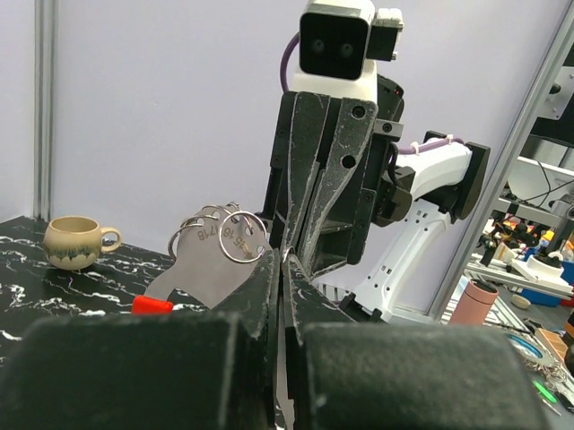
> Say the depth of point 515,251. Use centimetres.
130.2 cm.
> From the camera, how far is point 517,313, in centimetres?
295.3 cm.
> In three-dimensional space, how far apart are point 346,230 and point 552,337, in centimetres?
275.8 cm.
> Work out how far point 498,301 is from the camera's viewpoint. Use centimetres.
108.3 cm.
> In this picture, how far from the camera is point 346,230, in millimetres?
217 mm.
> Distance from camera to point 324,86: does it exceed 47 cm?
No.
